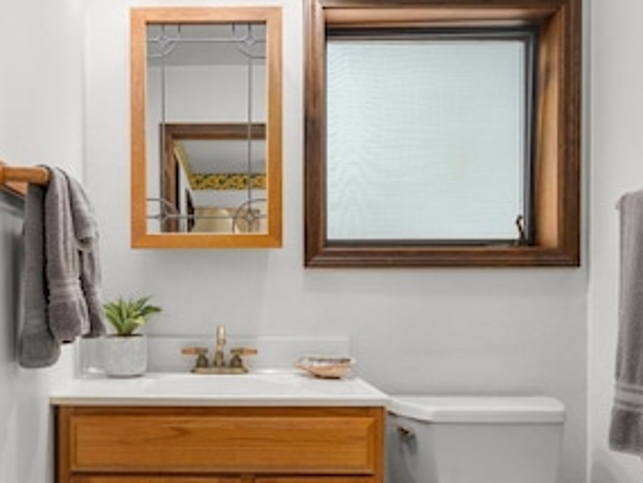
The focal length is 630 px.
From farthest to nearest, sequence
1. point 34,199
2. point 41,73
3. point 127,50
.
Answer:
point 127,50 > point 41,73 > point 34,199

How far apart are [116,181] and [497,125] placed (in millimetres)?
1328

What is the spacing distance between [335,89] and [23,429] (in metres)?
1.52

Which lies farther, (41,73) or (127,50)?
(127,50)

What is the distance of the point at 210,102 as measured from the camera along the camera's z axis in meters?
2.07

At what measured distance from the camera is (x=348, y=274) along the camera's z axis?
214 centimetres

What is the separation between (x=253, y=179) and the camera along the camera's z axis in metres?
2.08

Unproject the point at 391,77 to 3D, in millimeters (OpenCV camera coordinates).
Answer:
(216, -551, 2290)

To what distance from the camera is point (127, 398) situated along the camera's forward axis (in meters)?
1.50

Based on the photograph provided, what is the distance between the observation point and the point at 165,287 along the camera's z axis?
2.03 metres

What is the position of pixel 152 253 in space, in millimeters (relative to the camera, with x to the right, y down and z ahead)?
(-572, 44, 2031)

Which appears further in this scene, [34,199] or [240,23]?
[240,23]

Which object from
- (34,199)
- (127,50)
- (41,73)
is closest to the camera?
(34,199)

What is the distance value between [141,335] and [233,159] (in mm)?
649

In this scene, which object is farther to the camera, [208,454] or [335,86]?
[335,86]

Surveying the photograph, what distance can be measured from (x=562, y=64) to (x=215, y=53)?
1.14 m

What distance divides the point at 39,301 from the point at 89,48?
44.0 inches

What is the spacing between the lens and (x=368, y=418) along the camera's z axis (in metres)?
1.62

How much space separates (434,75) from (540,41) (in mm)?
383

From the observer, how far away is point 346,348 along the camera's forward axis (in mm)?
2097

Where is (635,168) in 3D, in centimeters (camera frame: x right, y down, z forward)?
(91, -20, 208)

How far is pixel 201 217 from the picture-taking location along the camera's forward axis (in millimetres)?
2034

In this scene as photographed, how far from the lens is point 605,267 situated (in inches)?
85.8
